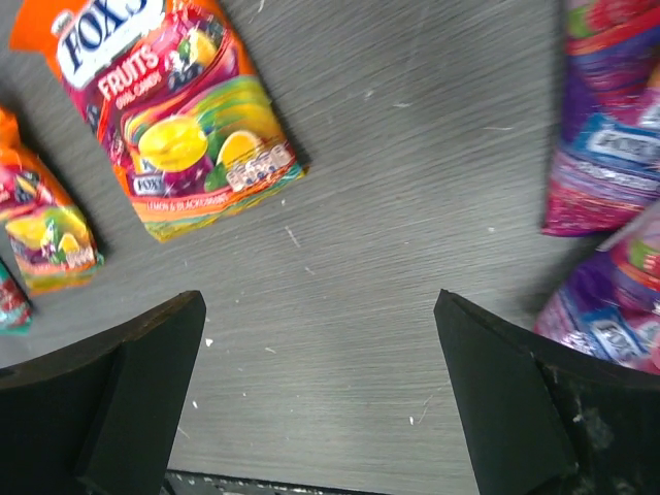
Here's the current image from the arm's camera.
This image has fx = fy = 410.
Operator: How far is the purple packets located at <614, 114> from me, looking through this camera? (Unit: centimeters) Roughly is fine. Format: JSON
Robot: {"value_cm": 15}
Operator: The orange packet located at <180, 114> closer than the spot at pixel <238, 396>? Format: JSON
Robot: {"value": true}
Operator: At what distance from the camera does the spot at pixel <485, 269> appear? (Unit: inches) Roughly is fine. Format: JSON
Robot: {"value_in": 9}
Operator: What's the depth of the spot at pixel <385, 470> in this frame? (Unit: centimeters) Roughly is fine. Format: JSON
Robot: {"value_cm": 36}
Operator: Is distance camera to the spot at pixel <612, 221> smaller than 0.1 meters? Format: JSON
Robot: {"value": false}
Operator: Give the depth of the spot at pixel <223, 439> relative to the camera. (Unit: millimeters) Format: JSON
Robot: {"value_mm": 440}
